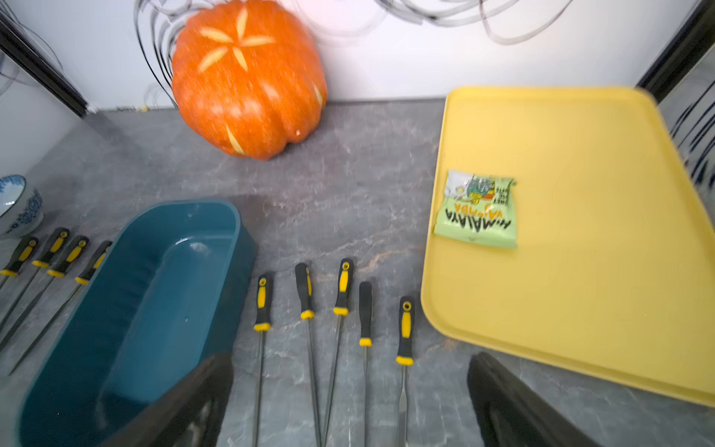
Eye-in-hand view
(1) Please give the three-axis offset from the jaws to the pumpkin near [249, 87].
Solution: Left by 135mm, up by 89mm, forward by 302mm.
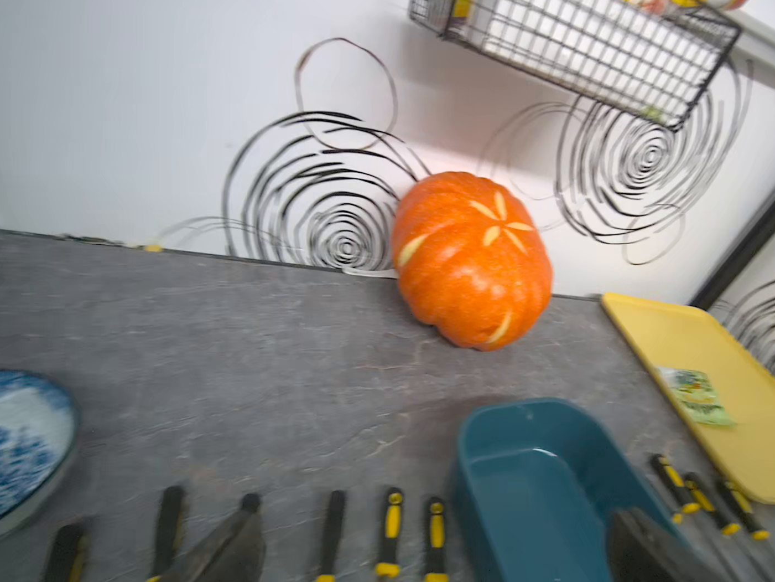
(2) Please give the three-axis offset from the jaws to the screwdriver near [387, 568].
Solution: Left by 33mm, down by 189mm, forward by 102mm.
